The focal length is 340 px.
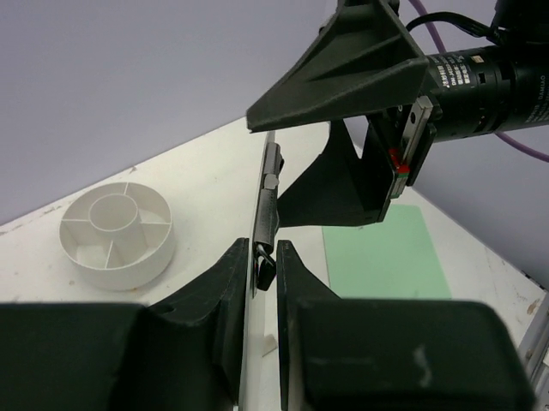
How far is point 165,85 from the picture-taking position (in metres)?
0.578

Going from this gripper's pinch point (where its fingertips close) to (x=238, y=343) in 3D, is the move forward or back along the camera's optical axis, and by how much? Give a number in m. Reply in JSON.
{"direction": "back", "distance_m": 0.050}

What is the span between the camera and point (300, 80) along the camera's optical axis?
6.15 inches

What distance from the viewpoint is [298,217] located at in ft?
0.736

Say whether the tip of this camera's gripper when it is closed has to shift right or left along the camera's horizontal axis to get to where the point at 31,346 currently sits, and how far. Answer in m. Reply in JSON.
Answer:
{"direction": "left", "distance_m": 0.018}

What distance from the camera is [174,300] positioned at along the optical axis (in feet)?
0.264

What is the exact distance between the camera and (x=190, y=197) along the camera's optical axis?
2.044 feet

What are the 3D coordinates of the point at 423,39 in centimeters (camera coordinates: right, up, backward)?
(27.5, 32.0, -62.3)

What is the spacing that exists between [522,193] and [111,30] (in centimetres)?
73.5

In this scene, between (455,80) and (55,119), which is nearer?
(455,80)

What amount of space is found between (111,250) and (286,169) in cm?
38.4

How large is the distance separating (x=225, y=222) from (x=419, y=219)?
1.285 ft

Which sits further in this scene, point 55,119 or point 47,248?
point 47,248

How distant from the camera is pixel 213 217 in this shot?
60.4cm

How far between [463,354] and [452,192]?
77.6cm

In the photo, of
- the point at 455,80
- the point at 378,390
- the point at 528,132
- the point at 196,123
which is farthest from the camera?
the point at 196,123

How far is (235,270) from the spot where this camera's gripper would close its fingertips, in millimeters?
45

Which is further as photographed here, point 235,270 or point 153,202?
point 153,202

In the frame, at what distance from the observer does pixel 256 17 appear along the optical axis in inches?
24.29

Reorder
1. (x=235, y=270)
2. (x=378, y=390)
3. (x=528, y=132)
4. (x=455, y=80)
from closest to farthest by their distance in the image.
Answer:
(x=378, y=390), (x=235, y=270), (x=455, y=80), (x=528, y=132)

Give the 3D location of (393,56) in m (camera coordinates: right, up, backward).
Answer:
(0.055, 0.073, -0.157)

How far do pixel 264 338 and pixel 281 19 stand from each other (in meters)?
0.595

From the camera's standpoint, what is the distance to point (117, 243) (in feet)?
1.468

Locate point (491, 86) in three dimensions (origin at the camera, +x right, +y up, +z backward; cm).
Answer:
(12.3, 7.1, -19.1)

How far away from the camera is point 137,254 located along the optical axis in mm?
479

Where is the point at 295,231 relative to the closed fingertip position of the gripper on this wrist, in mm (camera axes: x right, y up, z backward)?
(40, -23, -465)

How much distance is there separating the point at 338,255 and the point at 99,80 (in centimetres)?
47.4
